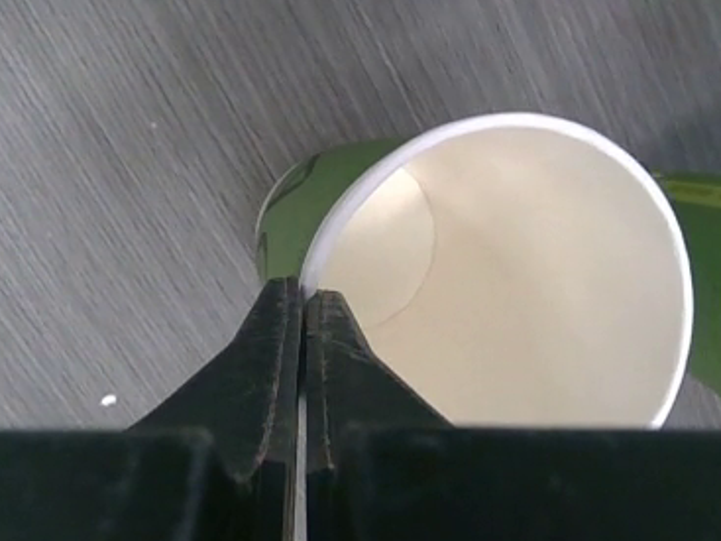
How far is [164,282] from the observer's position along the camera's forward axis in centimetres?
26.0

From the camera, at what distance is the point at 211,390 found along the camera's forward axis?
0.304ft

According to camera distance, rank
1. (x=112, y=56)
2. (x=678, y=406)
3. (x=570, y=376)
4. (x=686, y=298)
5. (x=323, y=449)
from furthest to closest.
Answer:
(x=678, y=406) → (x=112, y=56) → (x=570, y=376) → (x=686, y=298) → (x=323, y=449)

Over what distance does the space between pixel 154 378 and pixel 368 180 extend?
15.6 centimetres

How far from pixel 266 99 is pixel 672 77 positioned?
0.160m

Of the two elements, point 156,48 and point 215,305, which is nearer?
point 156,48

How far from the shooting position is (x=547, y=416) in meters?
0.189

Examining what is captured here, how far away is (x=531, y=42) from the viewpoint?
0.911 feet

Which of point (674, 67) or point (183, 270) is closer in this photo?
point (183, 270)

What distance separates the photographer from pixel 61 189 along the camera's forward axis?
24.1cm

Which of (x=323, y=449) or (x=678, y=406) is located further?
(x=678, y=406)

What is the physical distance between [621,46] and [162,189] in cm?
17.8

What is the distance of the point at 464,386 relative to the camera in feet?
0.681

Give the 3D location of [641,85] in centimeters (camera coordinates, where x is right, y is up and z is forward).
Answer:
(10.7, 7.1, 29.6)

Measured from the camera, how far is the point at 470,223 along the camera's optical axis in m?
0.221

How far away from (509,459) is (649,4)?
0.963 feet

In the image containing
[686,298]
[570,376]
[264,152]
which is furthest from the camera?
[264,152]

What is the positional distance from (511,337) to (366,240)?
0.172 feet

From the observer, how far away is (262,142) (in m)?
0.257

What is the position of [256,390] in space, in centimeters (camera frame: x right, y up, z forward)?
(-1.3, -1.4, 9.3)

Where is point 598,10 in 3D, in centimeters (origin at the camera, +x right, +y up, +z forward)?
(8.8, 9.6, 28.2)

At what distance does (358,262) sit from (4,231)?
114mm

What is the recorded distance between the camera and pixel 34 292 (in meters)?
0.247
